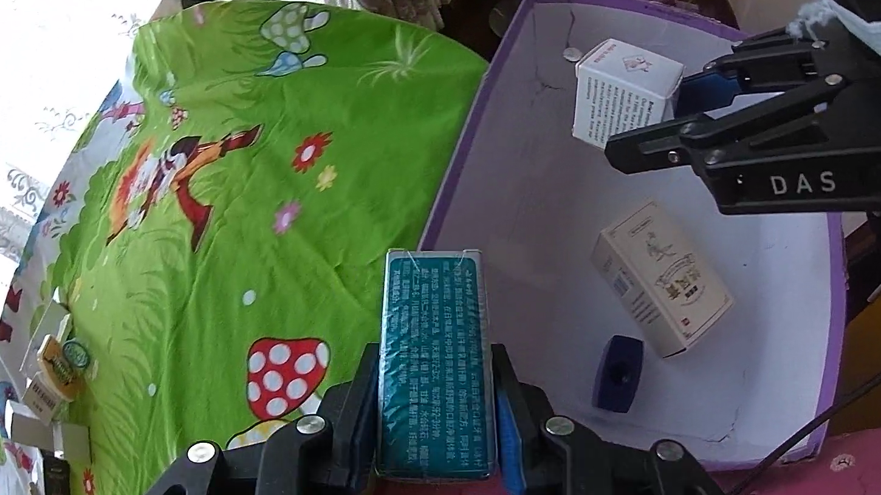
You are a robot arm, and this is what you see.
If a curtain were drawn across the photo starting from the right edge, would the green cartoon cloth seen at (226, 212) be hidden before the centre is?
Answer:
no
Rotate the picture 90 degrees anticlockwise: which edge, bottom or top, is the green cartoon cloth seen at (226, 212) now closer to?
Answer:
bottom
